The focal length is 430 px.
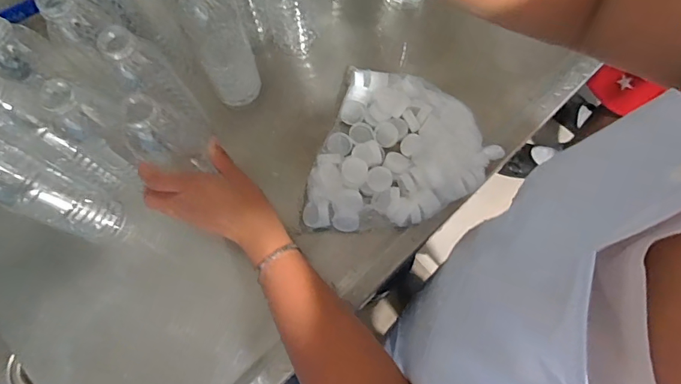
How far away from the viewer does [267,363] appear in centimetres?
48.8

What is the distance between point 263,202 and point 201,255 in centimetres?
15.2

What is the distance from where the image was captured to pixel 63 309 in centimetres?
52.6

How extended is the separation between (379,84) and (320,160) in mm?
130

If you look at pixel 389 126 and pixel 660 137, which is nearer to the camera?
pixel 660 137

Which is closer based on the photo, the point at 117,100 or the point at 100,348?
the point at 117,100

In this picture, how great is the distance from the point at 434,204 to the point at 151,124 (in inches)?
12.53

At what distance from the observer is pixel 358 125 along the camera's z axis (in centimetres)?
56.9

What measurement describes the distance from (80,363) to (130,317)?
7.0 centimetres

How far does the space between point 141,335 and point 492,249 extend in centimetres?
42.0

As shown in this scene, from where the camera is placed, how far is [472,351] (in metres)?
0.26

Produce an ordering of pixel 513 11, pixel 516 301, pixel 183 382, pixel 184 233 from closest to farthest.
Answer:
1. pixel 516 301
2. pixel 513 11
3. pixel 183 382
4. pixel 184 233

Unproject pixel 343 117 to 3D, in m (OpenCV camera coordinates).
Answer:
(0.004, -0.099, 0.576)

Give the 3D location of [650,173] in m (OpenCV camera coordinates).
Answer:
(0.169, -0.010, 0.235)

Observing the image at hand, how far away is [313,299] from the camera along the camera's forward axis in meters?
0.39

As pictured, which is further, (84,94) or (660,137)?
(84,94)

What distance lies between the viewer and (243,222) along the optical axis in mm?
435

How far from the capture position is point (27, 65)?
0.42 metres

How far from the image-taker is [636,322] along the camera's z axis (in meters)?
0.20

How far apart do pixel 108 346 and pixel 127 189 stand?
191mm

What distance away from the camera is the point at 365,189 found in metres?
0.54

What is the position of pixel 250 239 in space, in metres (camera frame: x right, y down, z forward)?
(-0.090, 0.047, 0.431)

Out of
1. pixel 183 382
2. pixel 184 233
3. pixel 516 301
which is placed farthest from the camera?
pixel 184 233
